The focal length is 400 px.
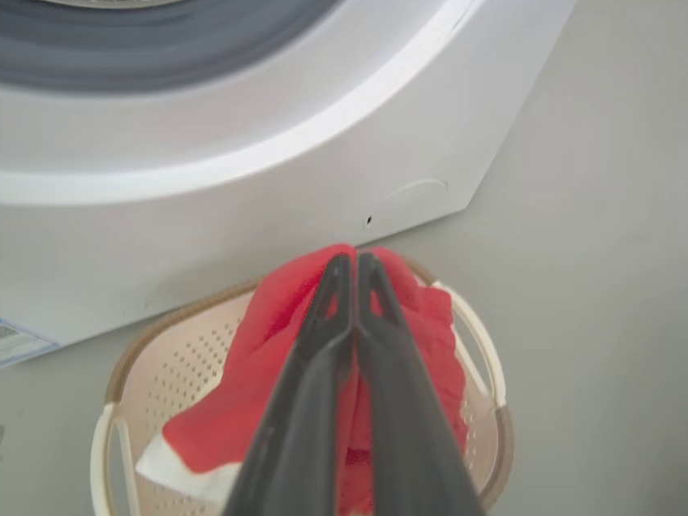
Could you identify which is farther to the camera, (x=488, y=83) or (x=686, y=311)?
(x=686, y=311)

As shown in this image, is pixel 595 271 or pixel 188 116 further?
pixel 595 271

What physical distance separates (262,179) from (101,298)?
0.705 ft

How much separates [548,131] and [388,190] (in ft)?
1.373

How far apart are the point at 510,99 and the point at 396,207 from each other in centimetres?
16.7

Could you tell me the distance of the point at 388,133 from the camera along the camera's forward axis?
0.346 metres

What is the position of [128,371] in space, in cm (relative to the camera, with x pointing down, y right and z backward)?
(9.3, -17.7, -34.0)

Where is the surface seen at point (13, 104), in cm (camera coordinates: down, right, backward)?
(-9.0, -19.4, -23.5)

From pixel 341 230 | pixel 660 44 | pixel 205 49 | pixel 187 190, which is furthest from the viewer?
pixel 660 44

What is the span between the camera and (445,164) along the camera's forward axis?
1.399ft

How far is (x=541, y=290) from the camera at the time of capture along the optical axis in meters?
0.534

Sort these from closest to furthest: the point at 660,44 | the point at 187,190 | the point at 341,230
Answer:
the point at 187,190 → the point at 341,230 → the point at 660,44

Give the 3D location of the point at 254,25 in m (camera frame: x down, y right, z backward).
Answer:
(-0.144, -0.056, -0.244)

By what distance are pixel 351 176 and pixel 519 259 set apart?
307 millimetres

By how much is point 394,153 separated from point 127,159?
22.2cm

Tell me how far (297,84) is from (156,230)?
0.171m

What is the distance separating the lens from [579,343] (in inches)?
19.70

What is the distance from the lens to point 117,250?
0.352 metres

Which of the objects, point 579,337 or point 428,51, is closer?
point 428,51

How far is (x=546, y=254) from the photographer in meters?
0.558

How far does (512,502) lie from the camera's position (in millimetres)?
424

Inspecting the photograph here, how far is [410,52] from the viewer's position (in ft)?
0.959

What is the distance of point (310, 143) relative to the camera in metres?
0.325
